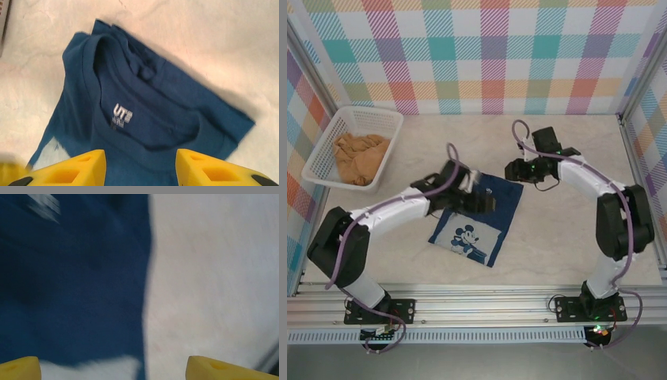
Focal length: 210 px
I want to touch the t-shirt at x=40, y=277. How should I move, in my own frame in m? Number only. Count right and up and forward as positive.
(-0.057, 0.008, 0.084)
